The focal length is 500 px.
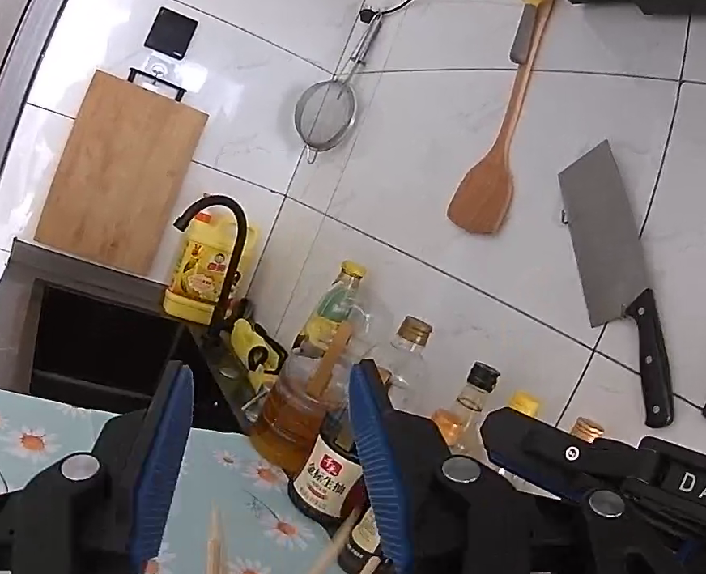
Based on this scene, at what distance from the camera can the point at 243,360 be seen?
0.886 meters

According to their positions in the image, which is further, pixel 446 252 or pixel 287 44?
pixel 287 44

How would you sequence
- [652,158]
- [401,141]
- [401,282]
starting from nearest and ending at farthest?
1. [652,158]
2. [401,282]
3. [401,141]

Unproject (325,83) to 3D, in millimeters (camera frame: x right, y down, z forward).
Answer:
(-47, -406, 947)

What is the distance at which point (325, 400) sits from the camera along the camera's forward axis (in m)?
0.612

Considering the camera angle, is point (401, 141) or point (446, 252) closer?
point (446, 252)

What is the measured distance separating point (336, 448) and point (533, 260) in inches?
11.98

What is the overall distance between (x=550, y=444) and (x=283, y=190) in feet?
3.245

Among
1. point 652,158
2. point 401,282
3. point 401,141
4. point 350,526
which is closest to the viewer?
point 652,158

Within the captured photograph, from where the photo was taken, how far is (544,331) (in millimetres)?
518

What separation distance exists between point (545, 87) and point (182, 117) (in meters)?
0.684

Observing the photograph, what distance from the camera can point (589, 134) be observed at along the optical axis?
51.5cm

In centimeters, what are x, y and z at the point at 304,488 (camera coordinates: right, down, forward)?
(-5.1, 23.6, 55.2)

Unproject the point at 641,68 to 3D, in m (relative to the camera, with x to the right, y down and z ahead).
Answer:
(0.340, -0.235, 0.463)

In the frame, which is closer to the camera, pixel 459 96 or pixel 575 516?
pixel 575 516

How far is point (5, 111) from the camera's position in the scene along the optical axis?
0.747 metres

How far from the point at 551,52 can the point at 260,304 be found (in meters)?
0.760

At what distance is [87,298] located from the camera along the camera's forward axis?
0.864m

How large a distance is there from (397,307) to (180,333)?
48.6cm

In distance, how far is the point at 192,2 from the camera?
849 millimetres

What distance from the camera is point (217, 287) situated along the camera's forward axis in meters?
0.998

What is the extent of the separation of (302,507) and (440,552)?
0.532 meters

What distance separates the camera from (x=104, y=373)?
926mm
